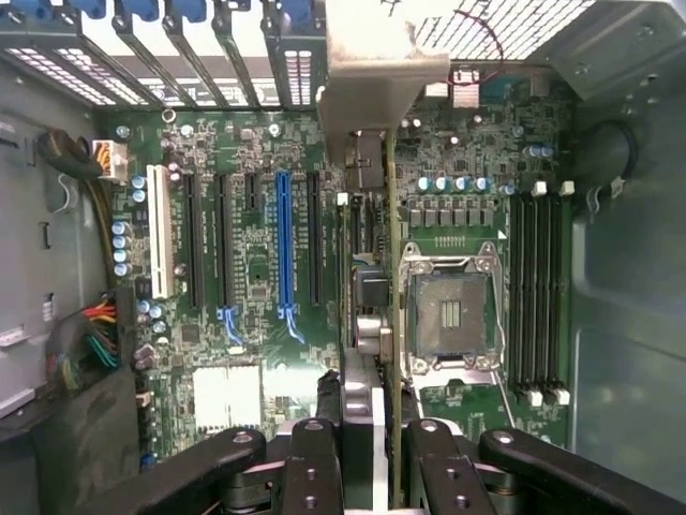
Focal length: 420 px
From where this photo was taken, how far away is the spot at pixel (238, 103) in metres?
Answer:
roughly 0.272 metres
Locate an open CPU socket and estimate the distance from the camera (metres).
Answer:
(449, 318), 0.301 metres
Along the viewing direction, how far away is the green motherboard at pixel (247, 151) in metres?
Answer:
roughly 0.285 metres
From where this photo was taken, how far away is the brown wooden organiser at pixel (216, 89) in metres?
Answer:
brown wooden organiser not found
